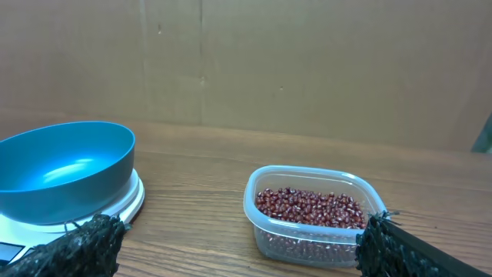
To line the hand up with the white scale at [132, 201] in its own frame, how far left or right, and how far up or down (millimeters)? Left: 153 millimeters, down: 150 millimeters.
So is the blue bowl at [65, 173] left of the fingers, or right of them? Left.
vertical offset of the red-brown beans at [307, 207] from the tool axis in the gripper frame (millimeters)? Down: 140 millimeters.
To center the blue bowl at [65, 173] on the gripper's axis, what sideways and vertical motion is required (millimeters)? Left: 261 millimeters, down: 126 millimeters.
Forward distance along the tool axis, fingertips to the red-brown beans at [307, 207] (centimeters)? 17.8 centimeters.
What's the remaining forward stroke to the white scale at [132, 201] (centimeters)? 19.9 centimeters.
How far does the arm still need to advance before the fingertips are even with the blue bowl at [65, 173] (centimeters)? 23.2 centimeters.
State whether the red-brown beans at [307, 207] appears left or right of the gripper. Right.
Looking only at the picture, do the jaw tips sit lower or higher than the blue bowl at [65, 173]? Lower.
